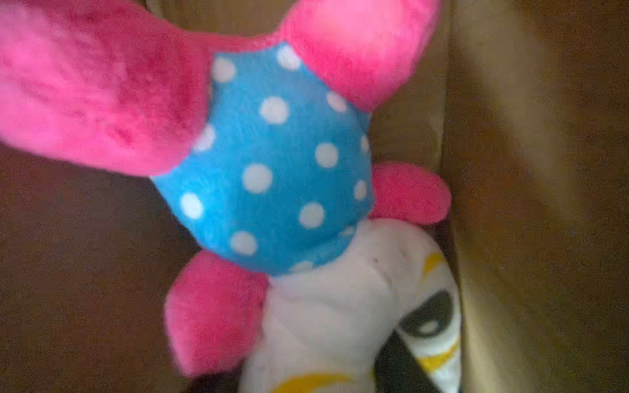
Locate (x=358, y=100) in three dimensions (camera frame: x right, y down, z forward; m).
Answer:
(0.014, -0.027, 0.070)

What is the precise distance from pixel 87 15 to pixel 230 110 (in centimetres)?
3.0

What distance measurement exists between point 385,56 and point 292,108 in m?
0.030

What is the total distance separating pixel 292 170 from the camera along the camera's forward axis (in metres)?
0.064

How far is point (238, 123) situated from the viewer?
6.0 cm

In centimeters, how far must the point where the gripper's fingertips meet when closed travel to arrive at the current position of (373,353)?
3.5

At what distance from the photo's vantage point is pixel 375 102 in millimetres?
71

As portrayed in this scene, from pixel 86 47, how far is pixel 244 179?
0.040 meters

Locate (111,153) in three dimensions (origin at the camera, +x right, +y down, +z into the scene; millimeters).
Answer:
(-50, -9, 55)

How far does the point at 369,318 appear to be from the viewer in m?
0.064

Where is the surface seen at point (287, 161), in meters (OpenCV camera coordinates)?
(-0.007, -0.008, 0.063)

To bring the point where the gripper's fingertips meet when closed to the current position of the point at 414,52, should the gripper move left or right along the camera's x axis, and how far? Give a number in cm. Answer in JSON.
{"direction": "right", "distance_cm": 3.0}

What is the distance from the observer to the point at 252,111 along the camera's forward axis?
0.061 m

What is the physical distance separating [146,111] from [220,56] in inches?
0.93

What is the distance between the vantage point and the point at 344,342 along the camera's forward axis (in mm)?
62

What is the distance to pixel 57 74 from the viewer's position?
0.143ft

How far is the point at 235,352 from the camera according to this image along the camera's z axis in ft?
0.203

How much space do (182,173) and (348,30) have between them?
6.0 cm

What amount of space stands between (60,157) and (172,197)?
23 mm

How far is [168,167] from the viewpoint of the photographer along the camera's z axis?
0.208 ft

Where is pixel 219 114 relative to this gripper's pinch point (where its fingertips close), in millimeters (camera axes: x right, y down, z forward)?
(-24, -70, -34)
